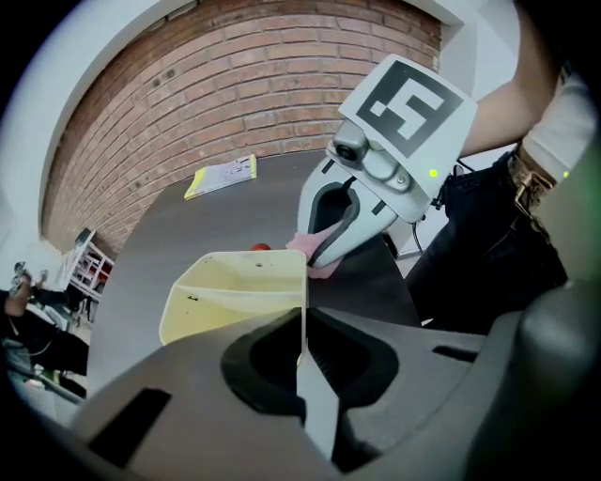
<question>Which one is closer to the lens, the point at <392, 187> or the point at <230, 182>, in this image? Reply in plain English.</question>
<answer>The point at <392, 187> is in front.</answer>
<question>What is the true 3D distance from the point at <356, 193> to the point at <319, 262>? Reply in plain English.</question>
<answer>Looks like 3.1 inches.</answer>
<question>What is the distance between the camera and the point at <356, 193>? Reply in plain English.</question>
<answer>Somewhere near 4.7 inches.</answer>
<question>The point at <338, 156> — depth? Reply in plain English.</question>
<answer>Around 4.6 inches.</answer>
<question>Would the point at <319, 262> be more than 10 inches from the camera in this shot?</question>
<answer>No.</answer>
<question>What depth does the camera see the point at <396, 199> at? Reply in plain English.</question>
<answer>Approximately 3.8 inches.</answer>
